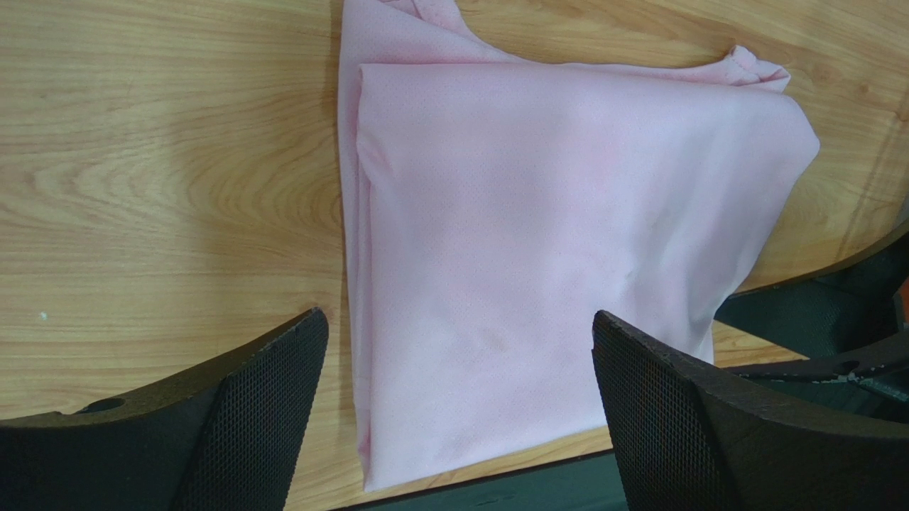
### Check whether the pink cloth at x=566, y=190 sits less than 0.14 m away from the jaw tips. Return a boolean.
true

